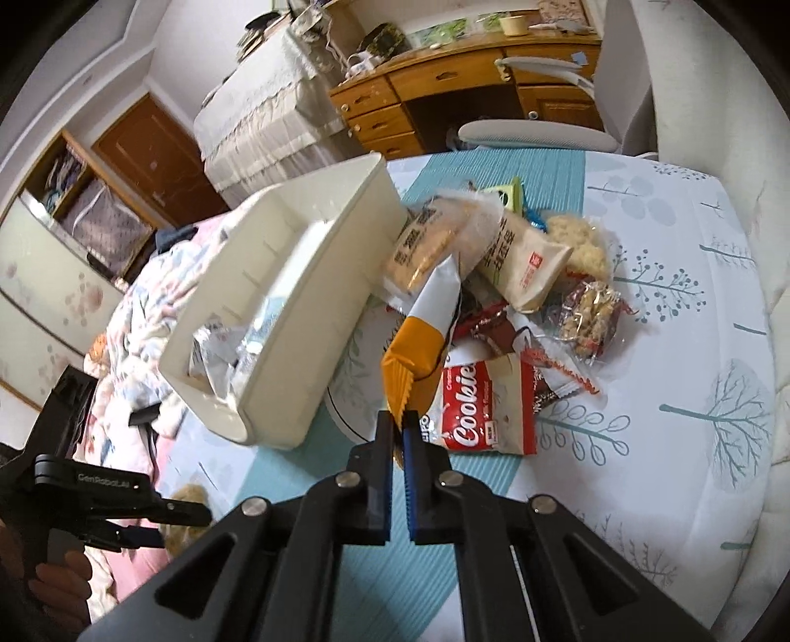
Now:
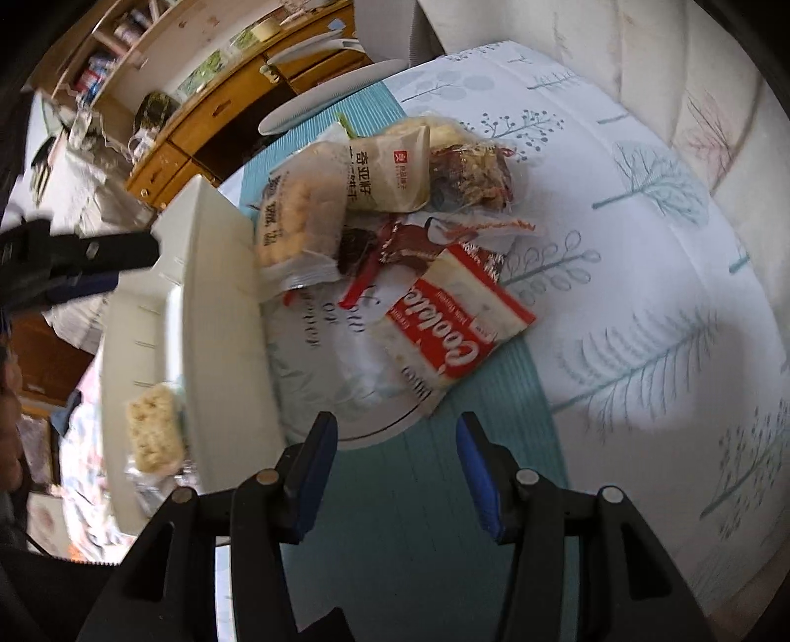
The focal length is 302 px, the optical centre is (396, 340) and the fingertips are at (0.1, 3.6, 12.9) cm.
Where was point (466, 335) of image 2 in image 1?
[479, 426]
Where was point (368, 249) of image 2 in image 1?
[467, 317]
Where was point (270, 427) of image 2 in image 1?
[318, 387]
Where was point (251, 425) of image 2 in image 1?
[303, 379]
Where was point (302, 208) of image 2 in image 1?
[432, 256]
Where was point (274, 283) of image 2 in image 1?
[386, 292]
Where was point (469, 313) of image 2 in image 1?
[493, 414]
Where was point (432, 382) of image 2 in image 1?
[433, 438]
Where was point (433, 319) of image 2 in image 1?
[468, 398]
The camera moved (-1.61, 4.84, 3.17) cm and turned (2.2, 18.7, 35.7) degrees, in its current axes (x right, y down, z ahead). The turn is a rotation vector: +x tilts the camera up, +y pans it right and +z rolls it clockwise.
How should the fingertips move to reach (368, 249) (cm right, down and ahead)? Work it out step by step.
Same point in image 1: (467, 317)
Lens distortion: small
Corrected for the turn = (467, 317) rotated by (-2.2, -18.7, -35.7) degrees = (350, 321)
Shift in y = 321 - 249 = 72 px
Pixels from centre = 321 - 340 = -19 px
Depth = (focal length · move down - pixels from centre · move ahead) / shift = (302 · 4.84 - (-19) · 3.17) / 72 = (1461.68 - (-60.23)) / 72 = 1521.91 / 72 = 21.1 cm
Right of the camera ≈ -2.0 cm
Down from the camera ≈ -6.6 cm
Offset = (right, down, depth) - fingertips = (-2.0, -6.6, 21.1) - (0.1, 3.6, 12.9) = (-2.1, -10.2, 8.2) cm
Between the fingers? no
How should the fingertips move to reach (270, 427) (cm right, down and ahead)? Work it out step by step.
Same point in image 1: (318, 387)
Lens distortion: small
Corrected for the turn = (318, 387) rotated by (-2.2, -18.7, -35.7) degrees = (260, 480)
Shift in y = 480 - 427 = 53 px
Pixels from centre = 480 - 340 = 140 px
Depth = (focal length · move down - pixels from centre · move ahead) / shift = (302 · 4.84 - 140 · 3.17) / 53 = (1461.68 - 443.8) / 53 = 1017.88 / 53 = 19.2 cm
Right of the camera ≈ -8.8 cm
Down from the camera ≈ 6.0 cm
Offset = (right, down, depth) - fingertips = (-8.8, 6.0, 19.2) - (0.1, 3.6, 12.9) = (-8.9, 2.4, 6.3) cm
Between the fingers? no
